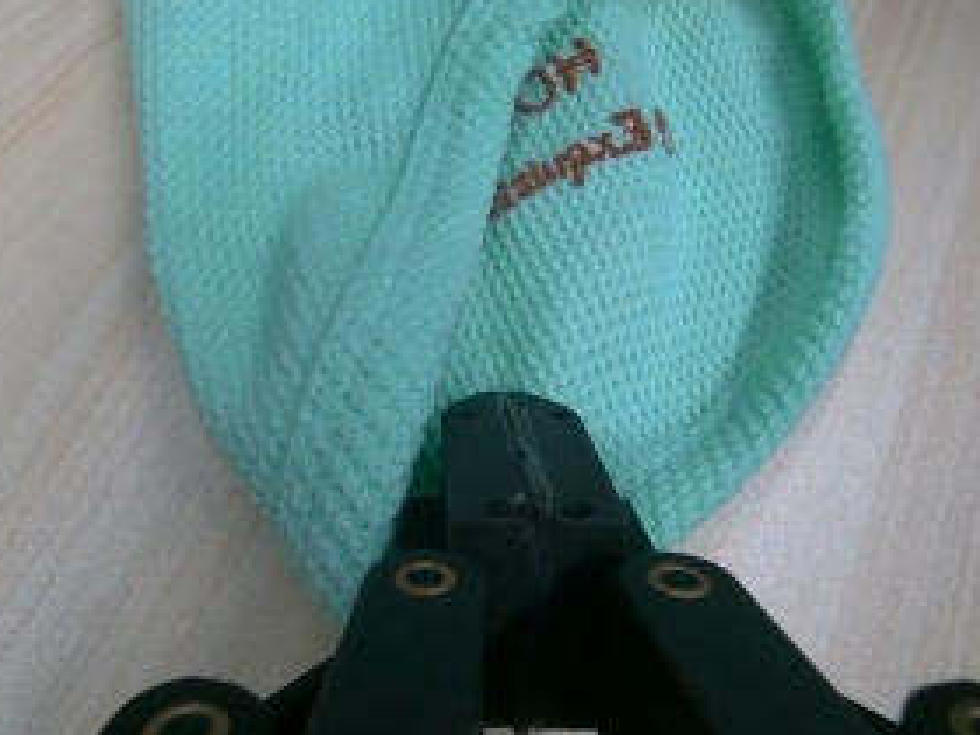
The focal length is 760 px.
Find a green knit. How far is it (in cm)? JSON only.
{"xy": [505, 190], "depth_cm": 10.8}
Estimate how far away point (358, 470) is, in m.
0.087
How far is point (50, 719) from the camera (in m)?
0.098
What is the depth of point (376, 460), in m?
0.087
